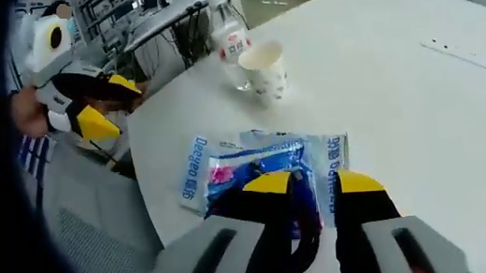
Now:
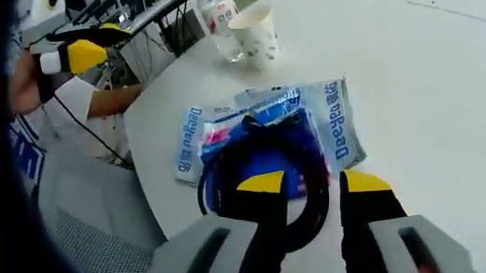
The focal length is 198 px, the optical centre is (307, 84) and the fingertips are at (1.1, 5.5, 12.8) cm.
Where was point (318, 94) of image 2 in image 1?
[321, 148]
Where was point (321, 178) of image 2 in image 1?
[314, 230]
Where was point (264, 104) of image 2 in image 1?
[269, 149]
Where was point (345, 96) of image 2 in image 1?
[345, 153]
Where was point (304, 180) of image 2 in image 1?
[298, 227]
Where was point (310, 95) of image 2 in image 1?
[314, 149]
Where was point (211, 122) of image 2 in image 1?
[216, 157]
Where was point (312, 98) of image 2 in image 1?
[315, 152]
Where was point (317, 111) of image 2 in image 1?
[318, 167]
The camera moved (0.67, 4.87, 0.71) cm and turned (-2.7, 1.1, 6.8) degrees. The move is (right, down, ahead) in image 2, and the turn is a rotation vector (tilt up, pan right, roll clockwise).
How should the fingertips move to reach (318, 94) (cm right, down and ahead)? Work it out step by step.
In image 1: (321, 148)
Lens distortion: small
With the camera's turn undone = (321, 148) rotated by (2.7, -1.1, -6.8) degrees = (324, 136)
Shift in y = 136 − 94 = 42 px
Pixels from centre = 136 − 84 = 52 px
Depth = (focal length × move down − pixels from centre × move ahead) ÷ shift = (198 × 4.87 − 52 × 0.71) ÷ 42 = (964.26 − 36.92) ÷ 42 = 927.34 ÷ 42 = 22.1 cm
Right of the camera = (x − centre x) × depth ÷ focal length = (318 − 307) × 22.1 ÷ 198 = 1.2 cm
Down from the camera = (y − centre y) × depth ÷ focal length = (94 − 84) × 22.1 ÷ 198 = 1.1 cm
From the fingertips = (right, down, depth) − fingertips = (1.2, 1.1, 22.1) − (1.1, 5.5, 12.8) = (0.1, -4.4, 9.3) cm
Between the fingers? no
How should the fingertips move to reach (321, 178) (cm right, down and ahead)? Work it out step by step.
In image 1: (314, 230)
Lens distortion: too large to triangulate
Depth ≈ 14.1 cm
Right of the camera ≈ 1.1 cm
Down from the camera ≈ 7.3 cm
From the fingertips = (right, down, depth) − fingertips = (1.1, 7.3, 14.1) − (1.1, 5.5, 12.8) = (0.0, 1.8, 1.3) cm
Between the fingers? maybe
